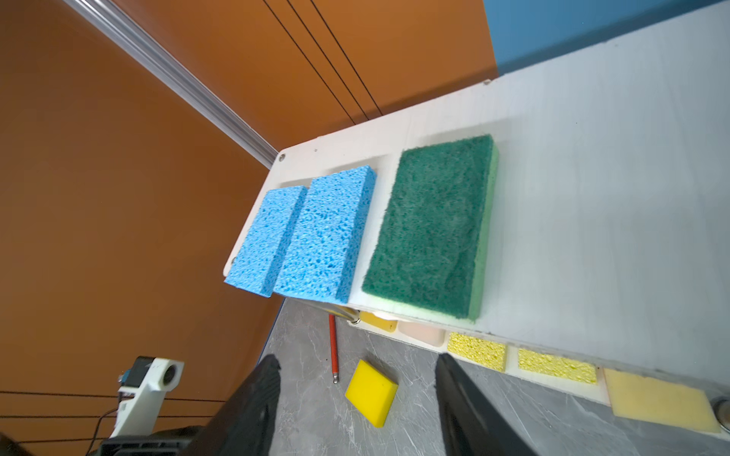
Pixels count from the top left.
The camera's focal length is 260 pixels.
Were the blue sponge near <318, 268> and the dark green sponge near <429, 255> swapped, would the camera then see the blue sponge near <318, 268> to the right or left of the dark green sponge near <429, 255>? right
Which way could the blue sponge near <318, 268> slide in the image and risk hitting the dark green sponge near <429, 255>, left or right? right
